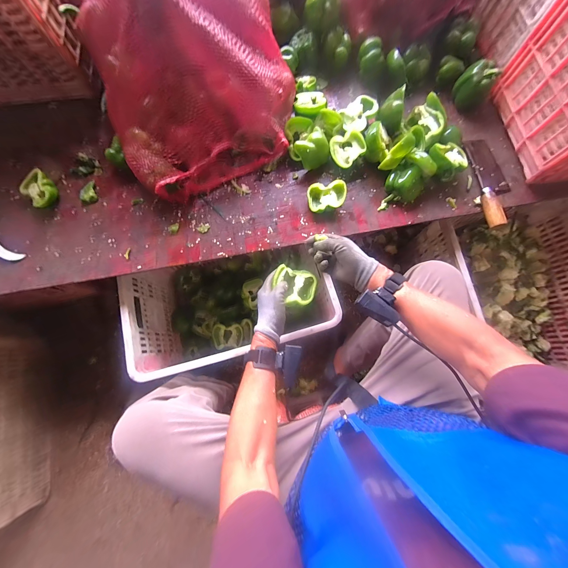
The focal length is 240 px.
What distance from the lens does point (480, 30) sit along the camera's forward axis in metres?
0.681

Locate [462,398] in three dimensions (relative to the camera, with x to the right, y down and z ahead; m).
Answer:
(0.305, 0.195, 0.418)

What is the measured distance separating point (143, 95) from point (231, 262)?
448mm

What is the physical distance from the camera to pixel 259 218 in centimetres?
57.5

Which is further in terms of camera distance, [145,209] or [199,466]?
[145,209]

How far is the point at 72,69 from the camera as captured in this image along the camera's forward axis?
62.0 centimetres

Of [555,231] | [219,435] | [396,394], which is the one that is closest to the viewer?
[219,435]

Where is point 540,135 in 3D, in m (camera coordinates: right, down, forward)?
(0.574, -0.332, 0.548)

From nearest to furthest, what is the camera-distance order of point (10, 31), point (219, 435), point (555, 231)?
1. point (219, 435)
2. point (10, 31)
3. point (555, 231)

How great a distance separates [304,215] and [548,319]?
79.0 cm

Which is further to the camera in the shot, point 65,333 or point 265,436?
point 65,333

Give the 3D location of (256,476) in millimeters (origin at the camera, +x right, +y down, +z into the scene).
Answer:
(-35, 243, 308)

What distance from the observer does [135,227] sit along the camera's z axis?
22.64 inches

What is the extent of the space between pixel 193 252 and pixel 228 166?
0.241 meters

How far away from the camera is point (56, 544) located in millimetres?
843

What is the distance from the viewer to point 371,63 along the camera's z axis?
2.093 ft

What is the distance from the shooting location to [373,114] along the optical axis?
0.599 metres

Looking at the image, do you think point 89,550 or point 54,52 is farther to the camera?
point 89,550

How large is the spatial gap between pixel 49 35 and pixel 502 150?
110.5cm

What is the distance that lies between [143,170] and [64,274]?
0.290 m

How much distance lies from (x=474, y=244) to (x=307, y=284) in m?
0.589

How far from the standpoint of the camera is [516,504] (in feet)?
0.571

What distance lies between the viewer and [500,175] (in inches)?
23.78
